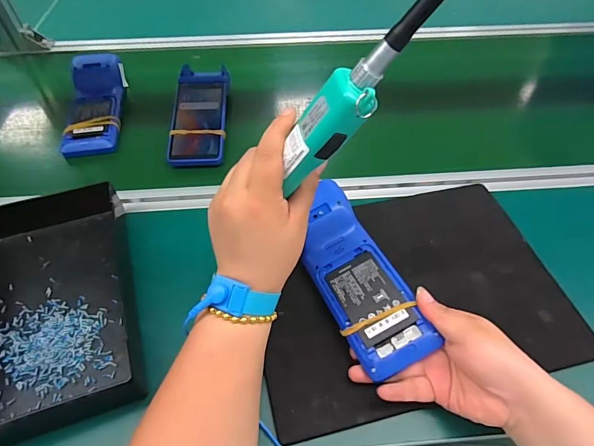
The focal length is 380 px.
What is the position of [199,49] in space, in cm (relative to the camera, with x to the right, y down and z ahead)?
(-20.1, -35.5, 77.1)

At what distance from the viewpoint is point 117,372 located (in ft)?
1.22

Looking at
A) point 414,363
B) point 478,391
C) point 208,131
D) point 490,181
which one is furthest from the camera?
point 490,181

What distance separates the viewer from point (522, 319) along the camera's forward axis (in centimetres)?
42.1

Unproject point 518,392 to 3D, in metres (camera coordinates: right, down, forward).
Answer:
(0.178, 0.135, 0.303)

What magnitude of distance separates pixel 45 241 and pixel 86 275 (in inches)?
3.20

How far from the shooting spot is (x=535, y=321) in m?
0.42

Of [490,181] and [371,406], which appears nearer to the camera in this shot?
[371,406]

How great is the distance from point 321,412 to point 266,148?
247 millimetres

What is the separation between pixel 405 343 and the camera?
1.167 feet

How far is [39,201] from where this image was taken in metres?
0.45

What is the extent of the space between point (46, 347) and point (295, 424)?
0.27 meters

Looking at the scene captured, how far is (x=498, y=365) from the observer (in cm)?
31.2

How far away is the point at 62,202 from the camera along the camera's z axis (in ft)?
1.52

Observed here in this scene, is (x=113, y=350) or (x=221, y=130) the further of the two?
(x=221, y=130)

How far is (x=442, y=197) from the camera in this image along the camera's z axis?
507mm

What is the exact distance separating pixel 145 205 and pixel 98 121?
189 mm

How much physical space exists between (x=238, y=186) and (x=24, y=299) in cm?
31.2

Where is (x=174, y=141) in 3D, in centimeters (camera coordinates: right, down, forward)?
(-18.7, -12.4, 56.8)

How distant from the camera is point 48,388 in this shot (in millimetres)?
358

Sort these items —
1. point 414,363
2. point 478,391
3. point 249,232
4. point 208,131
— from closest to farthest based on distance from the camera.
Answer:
point 249,232, point 478,391, point 414,363, point 208,131

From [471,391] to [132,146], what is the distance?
70.1cm

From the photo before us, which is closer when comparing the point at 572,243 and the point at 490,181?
the point at 572,243
